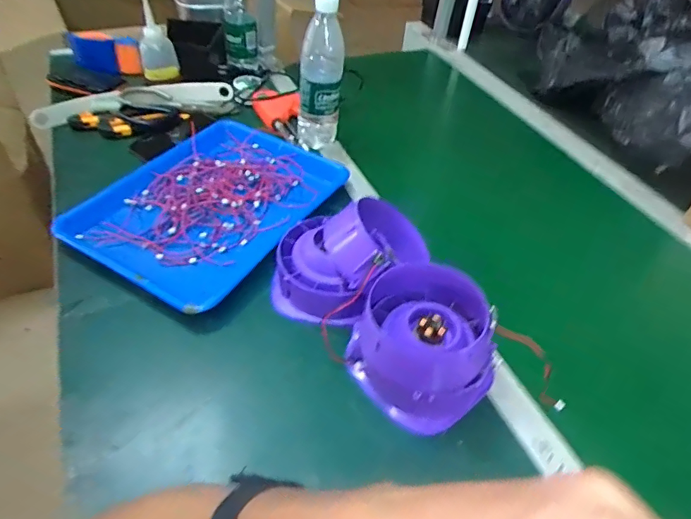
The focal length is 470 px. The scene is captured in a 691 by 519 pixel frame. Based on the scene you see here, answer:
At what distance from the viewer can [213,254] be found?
0.59m

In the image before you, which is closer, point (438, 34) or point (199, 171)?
point (199, 171)

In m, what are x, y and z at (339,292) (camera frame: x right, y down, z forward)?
(-0.007, 0.036, 0.516)

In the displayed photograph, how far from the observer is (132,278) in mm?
526

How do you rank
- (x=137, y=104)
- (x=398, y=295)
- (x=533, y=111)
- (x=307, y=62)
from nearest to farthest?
1. (x=398, y=295)
2. (x=307, y=62)
3. (x=137, y=104)
4. (x=533, y=111)

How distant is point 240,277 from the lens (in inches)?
21.30

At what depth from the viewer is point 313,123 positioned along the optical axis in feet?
2.60

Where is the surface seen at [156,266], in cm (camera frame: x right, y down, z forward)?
(-22.4, 0.8, 56.0)

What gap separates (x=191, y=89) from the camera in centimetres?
81.6

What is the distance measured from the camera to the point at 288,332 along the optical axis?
548 millimetres

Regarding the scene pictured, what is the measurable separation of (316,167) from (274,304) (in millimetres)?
270

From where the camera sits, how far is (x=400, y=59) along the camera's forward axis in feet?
3.67

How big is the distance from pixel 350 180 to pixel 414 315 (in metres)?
0.28

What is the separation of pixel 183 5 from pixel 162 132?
1.061 ft

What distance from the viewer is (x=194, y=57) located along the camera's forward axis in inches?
34.12

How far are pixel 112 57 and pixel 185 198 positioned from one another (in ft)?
1.65

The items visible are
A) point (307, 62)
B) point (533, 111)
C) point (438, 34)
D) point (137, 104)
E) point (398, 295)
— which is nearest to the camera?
point (398, 295)

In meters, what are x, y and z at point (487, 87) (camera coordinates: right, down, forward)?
(0.316, -0.384, 1.048)

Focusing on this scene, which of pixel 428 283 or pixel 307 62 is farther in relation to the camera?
pixel 307 62

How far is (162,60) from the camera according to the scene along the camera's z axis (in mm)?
837

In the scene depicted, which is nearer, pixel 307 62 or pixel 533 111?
pixel 307 62

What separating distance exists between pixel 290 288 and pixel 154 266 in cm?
16.4

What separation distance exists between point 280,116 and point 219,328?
432 millimetres
